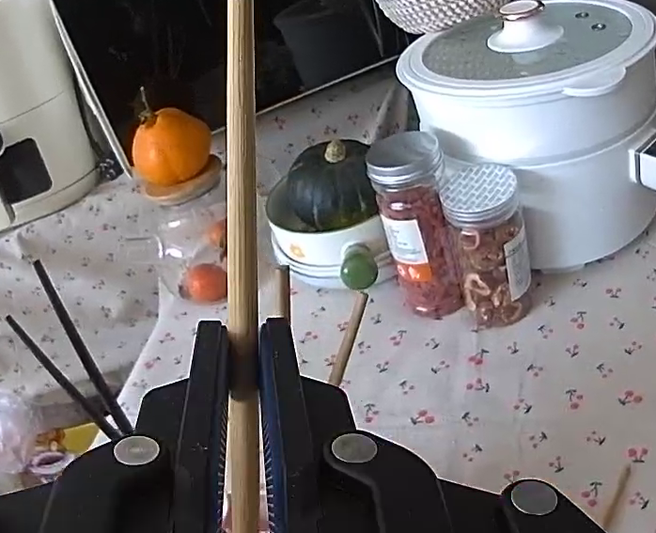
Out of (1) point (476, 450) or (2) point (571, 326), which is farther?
(2) point (571, 326)

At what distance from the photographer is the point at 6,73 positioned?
59.6cm

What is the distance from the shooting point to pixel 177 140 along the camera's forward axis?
1.704 ft

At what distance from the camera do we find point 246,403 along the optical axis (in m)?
0.12

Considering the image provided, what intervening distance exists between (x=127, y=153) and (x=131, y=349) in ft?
0.93

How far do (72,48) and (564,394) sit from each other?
1.890 feet

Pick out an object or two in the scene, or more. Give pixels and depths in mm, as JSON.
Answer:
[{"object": "wooden chopstick", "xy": [241, 206], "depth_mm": 133}]

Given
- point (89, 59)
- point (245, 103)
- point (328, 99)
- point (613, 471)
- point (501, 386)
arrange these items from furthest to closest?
point (328, 99)
point (89, 59)
point (501, 386)
point (613, 471)
point (245, 103)

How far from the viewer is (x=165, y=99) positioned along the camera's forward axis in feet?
2.03

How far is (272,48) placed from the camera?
634 millimetres

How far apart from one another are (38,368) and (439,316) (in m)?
0.56

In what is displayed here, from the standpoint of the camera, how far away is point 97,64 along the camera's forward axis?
22.42 inches

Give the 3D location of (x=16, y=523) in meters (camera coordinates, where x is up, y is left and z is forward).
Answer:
(-0.036, 0.040, 0.064)

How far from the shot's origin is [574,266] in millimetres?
470

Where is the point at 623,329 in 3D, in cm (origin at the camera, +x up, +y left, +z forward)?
(-5.4, -22.8, 40.5)

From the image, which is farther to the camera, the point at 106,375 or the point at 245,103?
the point at 106,375

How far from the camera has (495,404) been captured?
0.40 metres

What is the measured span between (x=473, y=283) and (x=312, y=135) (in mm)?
365
